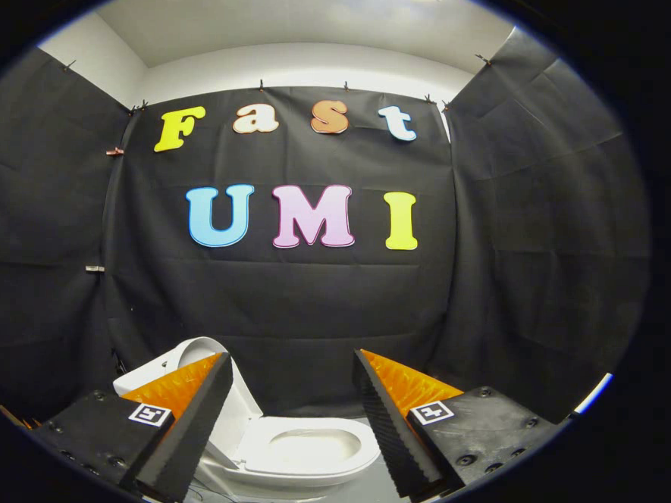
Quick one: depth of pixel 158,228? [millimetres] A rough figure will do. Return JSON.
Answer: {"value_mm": 896}
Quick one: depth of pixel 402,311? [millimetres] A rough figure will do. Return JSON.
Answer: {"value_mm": 1049}
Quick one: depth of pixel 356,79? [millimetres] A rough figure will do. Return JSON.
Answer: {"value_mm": 1301}
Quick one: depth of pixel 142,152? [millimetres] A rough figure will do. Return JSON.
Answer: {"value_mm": 940}
